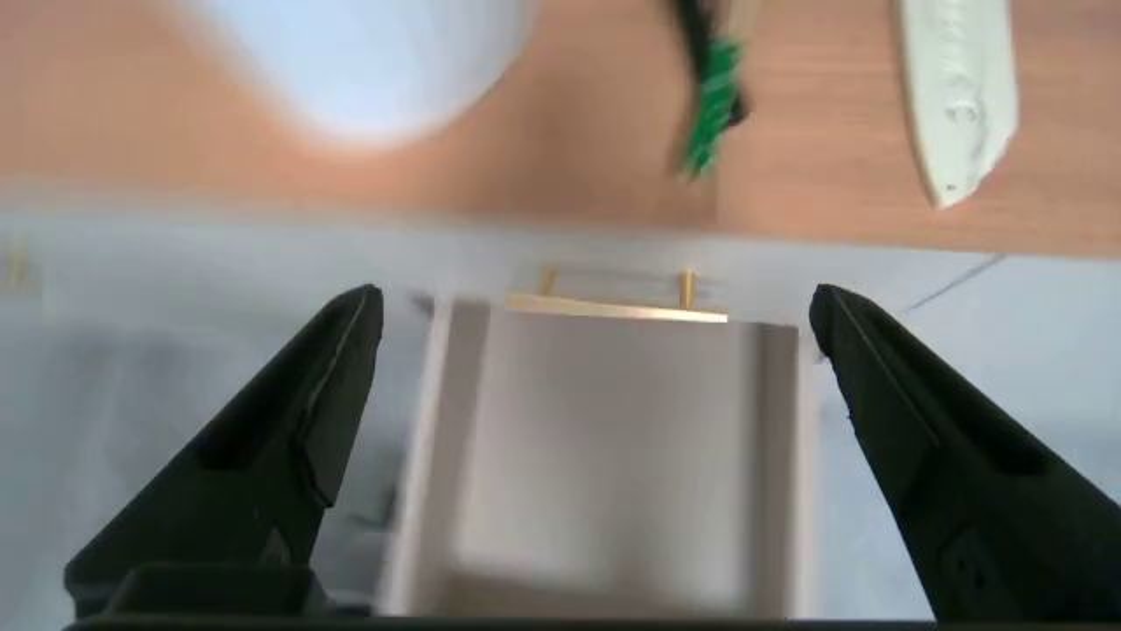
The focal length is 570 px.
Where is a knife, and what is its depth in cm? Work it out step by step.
Location: (962, 88)
Edge pixels: (908, 106), (1018, 96)
Size in the image = √((1018 - 908)² + (106 - 96)²) = 110 px
Physical size ≈ 4.5 cm
Depth = focal length × physical size / size in the image = 570 × 4.5 / 110 = 23.3 cm
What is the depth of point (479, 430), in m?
0.660
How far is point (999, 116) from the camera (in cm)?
23.3
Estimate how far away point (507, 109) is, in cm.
26.0
